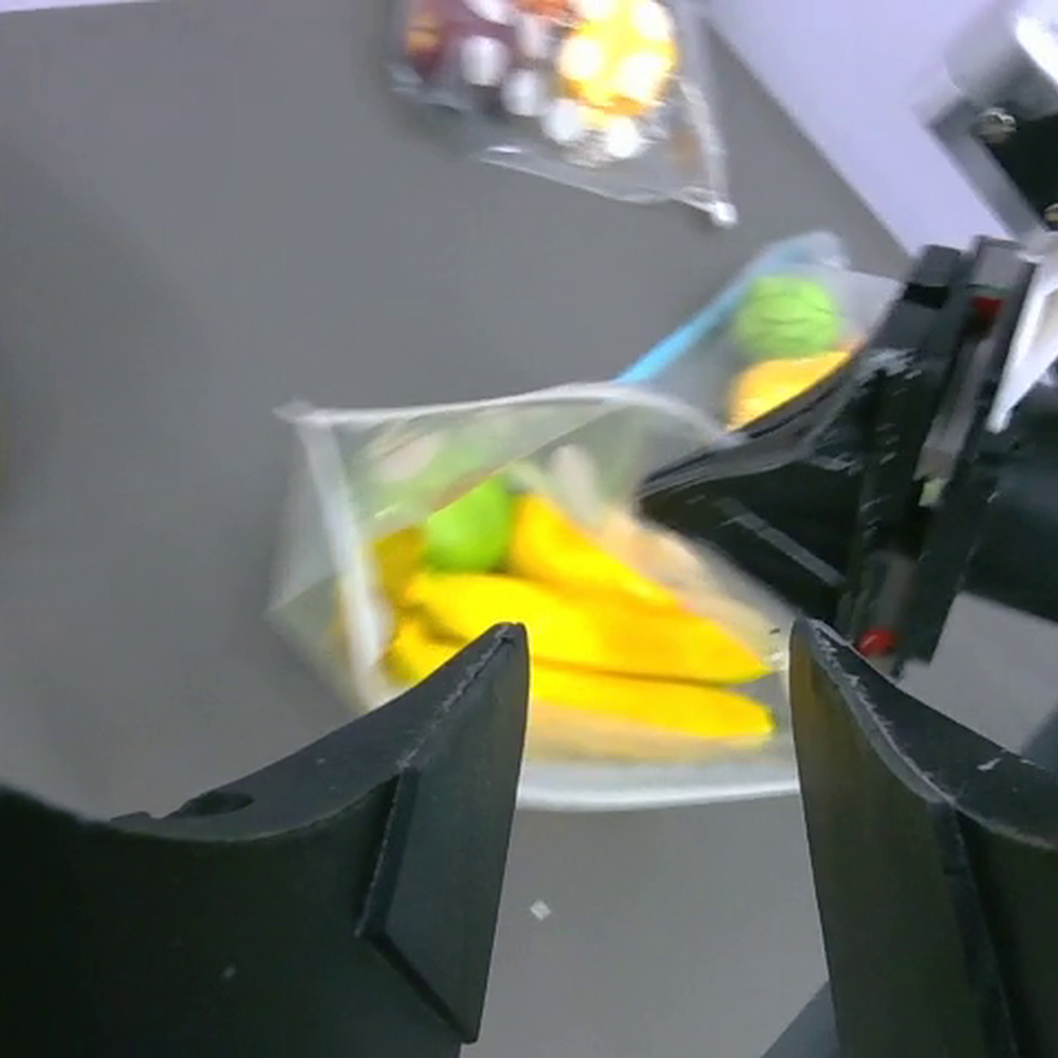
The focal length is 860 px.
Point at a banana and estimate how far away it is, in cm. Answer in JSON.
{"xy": [627, 638], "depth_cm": 37.4}
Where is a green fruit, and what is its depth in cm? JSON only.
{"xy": [787, 318], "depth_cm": 54.6}
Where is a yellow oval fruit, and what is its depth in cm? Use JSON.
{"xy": [768, 384], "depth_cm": 52.0}
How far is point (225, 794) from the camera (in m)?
0.078
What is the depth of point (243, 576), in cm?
40.7
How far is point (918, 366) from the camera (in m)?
0.179
